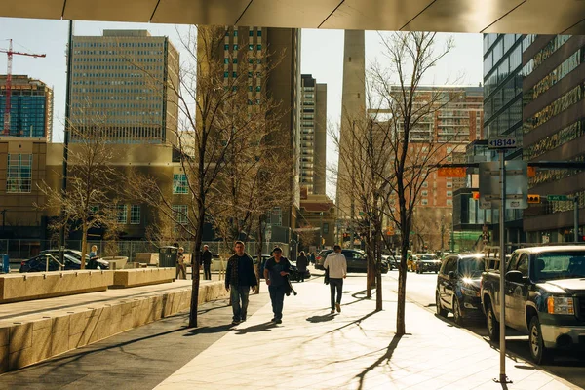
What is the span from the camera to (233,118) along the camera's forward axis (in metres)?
19.3

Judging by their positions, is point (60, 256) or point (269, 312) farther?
point (60, 256)

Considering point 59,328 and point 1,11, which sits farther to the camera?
point 59,328

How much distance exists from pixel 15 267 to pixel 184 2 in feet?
161

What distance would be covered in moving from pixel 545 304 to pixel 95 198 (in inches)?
1252

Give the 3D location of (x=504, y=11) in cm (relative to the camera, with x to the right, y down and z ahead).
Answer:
(267, -231, 947)

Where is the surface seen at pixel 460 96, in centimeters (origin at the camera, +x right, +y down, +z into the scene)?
(426, -251, 1906)

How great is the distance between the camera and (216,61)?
17.8 metres

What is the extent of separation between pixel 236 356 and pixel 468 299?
8.83 m

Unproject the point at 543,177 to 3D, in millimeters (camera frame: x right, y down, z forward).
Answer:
(23445, -1593, 70312)

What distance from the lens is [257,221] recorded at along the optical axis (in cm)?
3484

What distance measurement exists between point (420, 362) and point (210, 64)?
850 cm

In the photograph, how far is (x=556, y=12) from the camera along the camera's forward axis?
30.9 feet

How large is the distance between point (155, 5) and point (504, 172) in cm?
520

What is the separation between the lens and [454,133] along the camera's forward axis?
22.9m

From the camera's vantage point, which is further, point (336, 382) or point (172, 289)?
point (172, 289)

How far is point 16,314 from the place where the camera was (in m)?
13.3

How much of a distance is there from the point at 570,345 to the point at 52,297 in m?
12.8

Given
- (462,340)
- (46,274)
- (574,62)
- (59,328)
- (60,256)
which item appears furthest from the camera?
(574,62)

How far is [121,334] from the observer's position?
14.1 meters

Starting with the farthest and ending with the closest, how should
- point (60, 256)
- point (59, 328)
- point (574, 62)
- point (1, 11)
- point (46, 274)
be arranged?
point (574, 62) > point (60, 256) > point (46, 274) > point (59, 328) > point (1, 11)

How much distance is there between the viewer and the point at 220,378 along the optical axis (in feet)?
30.9

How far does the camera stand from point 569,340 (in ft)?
36.7
